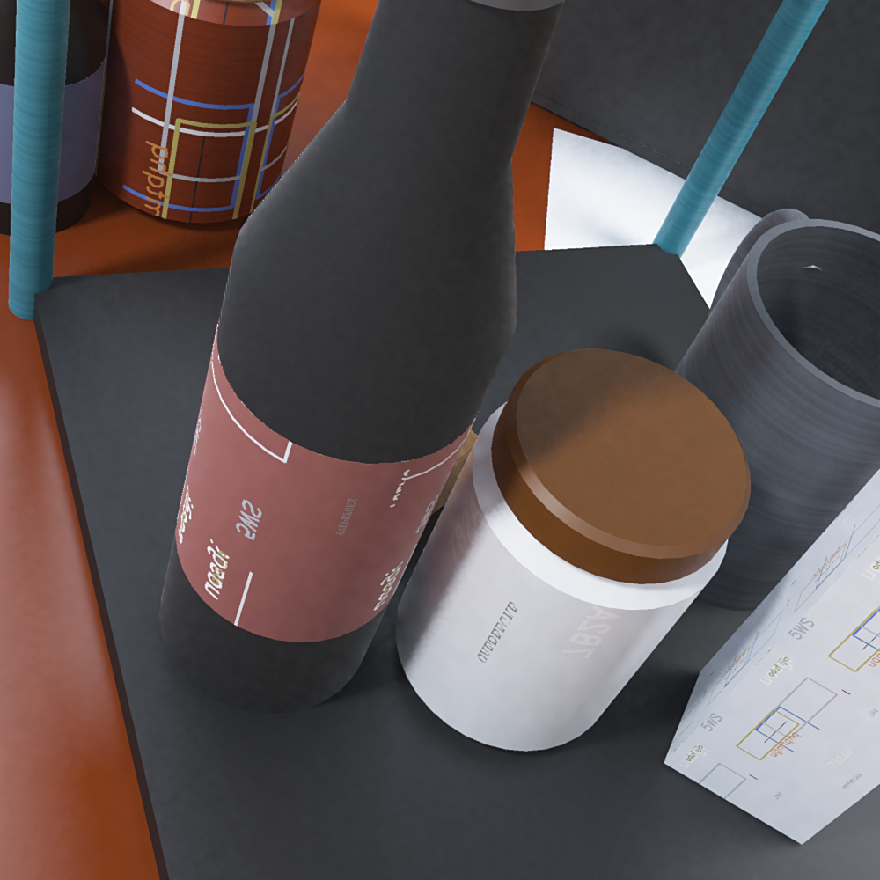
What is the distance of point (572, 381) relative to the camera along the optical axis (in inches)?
12.43

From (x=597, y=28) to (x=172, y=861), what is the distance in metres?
0.371

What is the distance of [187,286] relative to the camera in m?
0.442

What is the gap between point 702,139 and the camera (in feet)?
1.823

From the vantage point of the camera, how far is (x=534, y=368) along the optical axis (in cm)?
31.6

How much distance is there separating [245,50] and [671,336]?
0.188 meters

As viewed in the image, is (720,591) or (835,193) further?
(835,193)

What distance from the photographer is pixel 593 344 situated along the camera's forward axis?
47.8cm

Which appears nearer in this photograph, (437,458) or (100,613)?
(437,458)

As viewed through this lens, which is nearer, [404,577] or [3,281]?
[404,577]

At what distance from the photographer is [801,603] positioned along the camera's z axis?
0.323 meters

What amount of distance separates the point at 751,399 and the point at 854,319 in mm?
70

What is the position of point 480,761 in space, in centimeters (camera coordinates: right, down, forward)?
(1.1, 8.9, 36.2)

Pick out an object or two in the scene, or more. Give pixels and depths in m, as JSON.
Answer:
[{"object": "jar", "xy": [569, 546], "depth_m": 0.294}]

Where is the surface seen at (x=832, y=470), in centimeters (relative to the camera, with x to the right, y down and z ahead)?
(10.9, 0.8, 36.2)

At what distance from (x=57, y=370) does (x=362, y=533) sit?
0.160m

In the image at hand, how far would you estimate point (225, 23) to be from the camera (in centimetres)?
40.7

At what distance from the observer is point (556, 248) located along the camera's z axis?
526 millimetres
